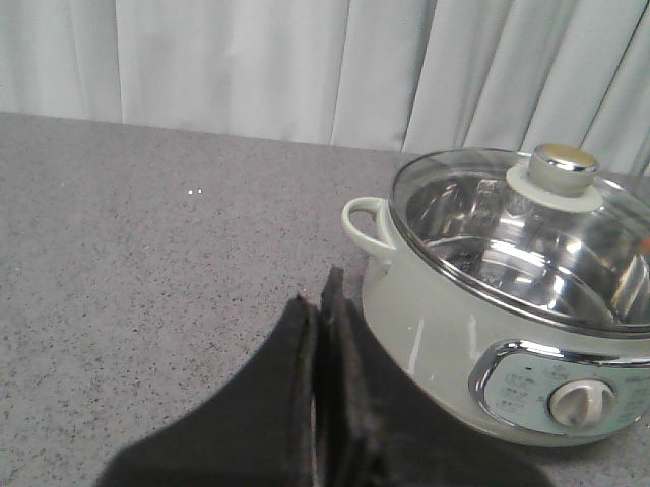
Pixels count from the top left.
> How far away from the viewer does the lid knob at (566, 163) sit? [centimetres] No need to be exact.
Depth: 35 cm.
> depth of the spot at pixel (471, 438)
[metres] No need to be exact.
Its depth is about 0.06 m.
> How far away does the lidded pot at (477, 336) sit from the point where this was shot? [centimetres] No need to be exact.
Approximately 32 cm.
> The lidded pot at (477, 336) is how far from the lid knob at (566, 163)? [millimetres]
Somewhere around 137 mm.
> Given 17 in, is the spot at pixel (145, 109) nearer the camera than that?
No
